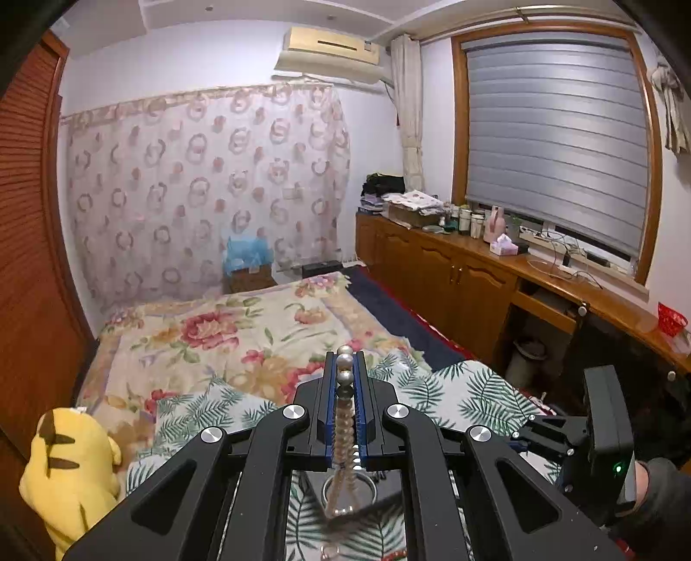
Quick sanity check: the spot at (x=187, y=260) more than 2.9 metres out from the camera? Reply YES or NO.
NO
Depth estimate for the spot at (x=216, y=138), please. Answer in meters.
1.5
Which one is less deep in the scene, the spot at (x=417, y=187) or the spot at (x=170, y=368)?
spot at (x=170, y=368)
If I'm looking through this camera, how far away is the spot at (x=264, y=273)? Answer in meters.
1.8
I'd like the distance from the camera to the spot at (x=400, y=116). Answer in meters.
1.8
